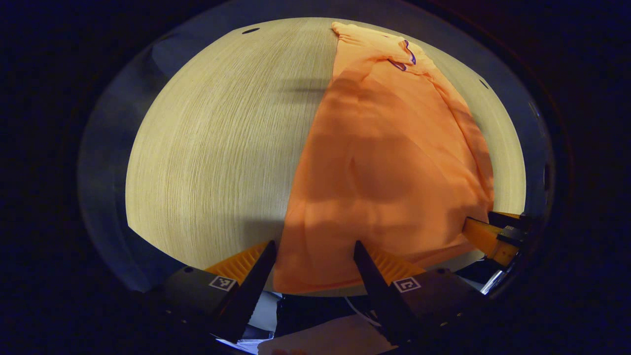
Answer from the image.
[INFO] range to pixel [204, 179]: 14.8 centimeters
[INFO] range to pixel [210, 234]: 14.1 centimeters
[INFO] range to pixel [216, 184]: 14.8 centimeters
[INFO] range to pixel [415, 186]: 14.6 centimeters
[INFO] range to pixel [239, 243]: 14.2 centimeters
